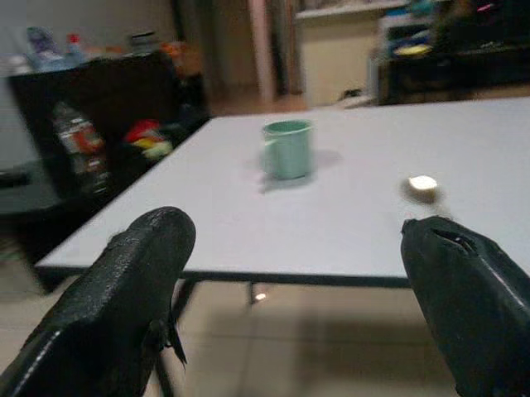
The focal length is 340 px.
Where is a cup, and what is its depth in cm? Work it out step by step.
Position in the image: (287, 155)
Edges: (265, 149), (310, 149)
Size in the image = 310 − 265 = 45 px
Physical size ≈ 6.8 cm
Depth = focal length × physical size / size in the image = 340 × 6.8 / 45 = 51.4 cm
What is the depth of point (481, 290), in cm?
6.7
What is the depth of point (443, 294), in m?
0.08
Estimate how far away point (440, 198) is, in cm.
42.0
